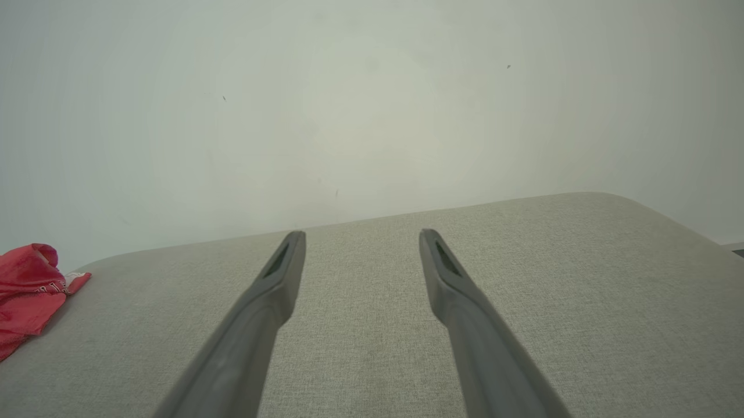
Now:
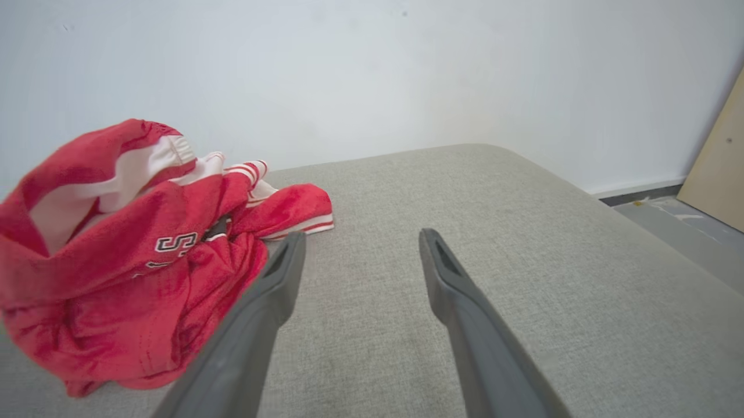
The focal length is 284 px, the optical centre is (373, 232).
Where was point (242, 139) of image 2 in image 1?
[350, 187]
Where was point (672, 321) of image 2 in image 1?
out of view
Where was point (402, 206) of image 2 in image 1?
[528, 266]
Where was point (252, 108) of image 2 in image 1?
[361, 161]
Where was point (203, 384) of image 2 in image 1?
on the gripper
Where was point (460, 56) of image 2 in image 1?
[568, 102]
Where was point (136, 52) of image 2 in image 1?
[273, 118]
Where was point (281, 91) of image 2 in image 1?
[388, 145]
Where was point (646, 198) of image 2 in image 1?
out of view
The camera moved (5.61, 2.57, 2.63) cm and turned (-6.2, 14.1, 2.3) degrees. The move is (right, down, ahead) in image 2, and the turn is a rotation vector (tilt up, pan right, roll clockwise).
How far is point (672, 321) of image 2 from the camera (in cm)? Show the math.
Match in image 1: out of view, so can't triangulate
Estimated depth ≈ 18.3 cm
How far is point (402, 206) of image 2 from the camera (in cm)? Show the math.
Match in image 1: (528, 266)
Lens distortion: small
Corrected for the turn = (528, 266) rotated by (6.2, -14.1, -2.3) degrees = (446, 229)
Shift in x = 446 − 402 = 44 px
Pixels from centre = 446 − 373 = 73 px
Depth = (focal length × move right − pixels from centre × move ahead) / shift = (284 × 5.61 − 73 × 2.63) / 44 = (1593.24 − 191.99) / 44 = 1401.25 / 44 = 31.8 cm
